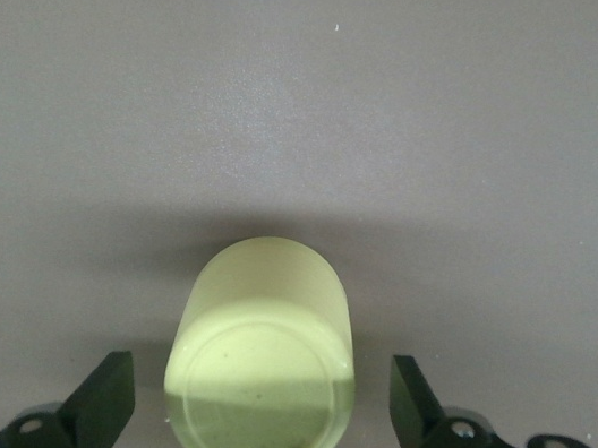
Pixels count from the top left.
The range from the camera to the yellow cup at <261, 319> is 127 millimetres.
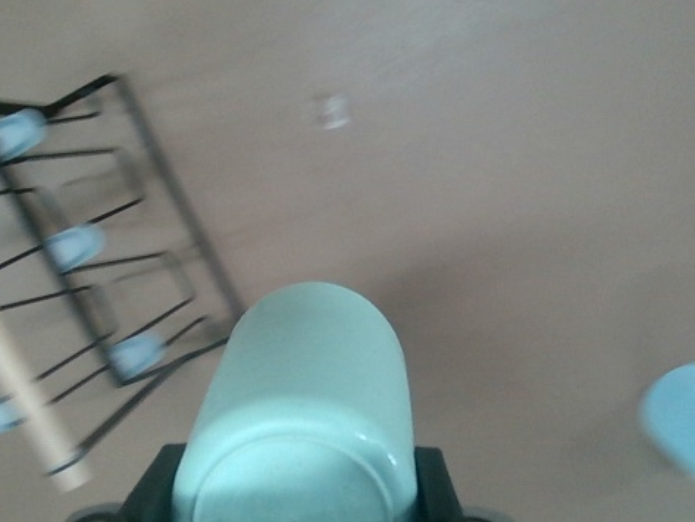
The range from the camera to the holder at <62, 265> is 324 millimetres.
